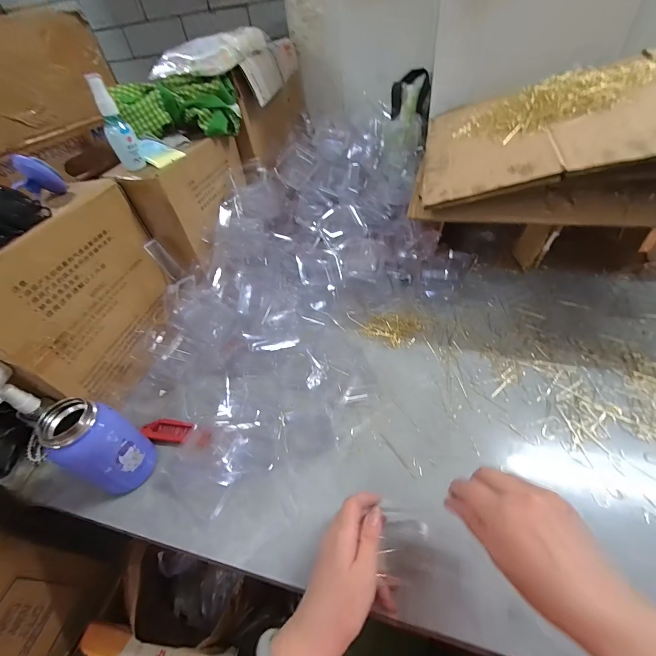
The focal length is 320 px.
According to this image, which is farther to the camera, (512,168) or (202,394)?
(202,394)

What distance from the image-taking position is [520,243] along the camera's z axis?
25.61 inches

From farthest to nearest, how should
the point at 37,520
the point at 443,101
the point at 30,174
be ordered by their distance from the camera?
1. the point at 443,101
2. the point at 37,520
3. the point at 30,174

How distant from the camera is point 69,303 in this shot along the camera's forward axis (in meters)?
0.435

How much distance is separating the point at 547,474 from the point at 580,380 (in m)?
0.169

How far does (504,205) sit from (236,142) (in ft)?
1.852

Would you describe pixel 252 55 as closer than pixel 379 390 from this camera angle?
No

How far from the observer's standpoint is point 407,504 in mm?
378

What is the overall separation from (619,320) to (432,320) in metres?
0.313

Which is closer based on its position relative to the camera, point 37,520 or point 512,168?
point 512,168

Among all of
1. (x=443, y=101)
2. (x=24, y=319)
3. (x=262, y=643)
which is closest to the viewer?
(x=262, y=643)

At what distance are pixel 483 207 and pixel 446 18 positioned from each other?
1.531 ft

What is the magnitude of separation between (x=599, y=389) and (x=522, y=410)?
12.2 cm

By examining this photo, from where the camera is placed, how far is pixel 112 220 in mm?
491

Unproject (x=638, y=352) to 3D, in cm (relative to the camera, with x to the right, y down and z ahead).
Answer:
(48.6, 3.8, 49.3)

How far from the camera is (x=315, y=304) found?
0.623 meters

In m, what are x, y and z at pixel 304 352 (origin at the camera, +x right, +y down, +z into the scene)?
(-0.040, 0.043, 0.545)

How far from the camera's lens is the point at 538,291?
613 mm

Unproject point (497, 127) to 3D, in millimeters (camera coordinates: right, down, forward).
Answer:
(285, -337, 530)

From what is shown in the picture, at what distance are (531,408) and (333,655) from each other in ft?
1.231

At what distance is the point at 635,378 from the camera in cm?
46.4

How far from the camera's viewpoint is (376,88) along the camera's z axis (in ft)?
2.787

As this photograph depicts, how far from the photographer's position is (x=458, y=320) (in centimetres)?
57.5
